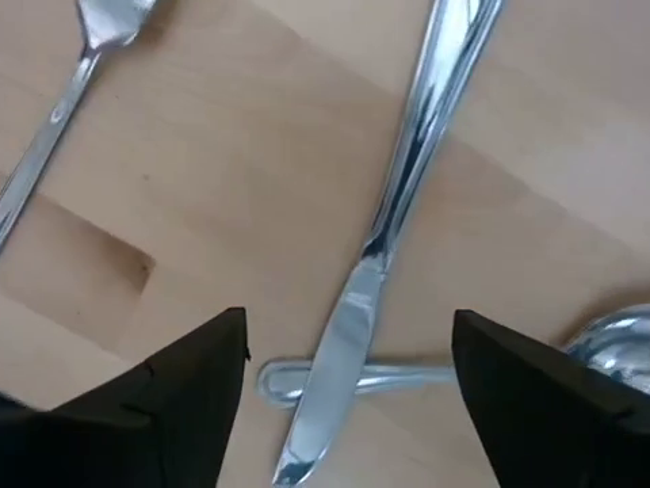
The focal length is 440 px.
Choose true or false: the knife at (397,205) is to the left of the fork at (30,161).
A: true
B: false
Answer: B: false
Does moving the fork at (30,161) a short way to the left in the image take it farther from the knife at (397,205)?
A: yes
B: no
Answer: A: yes
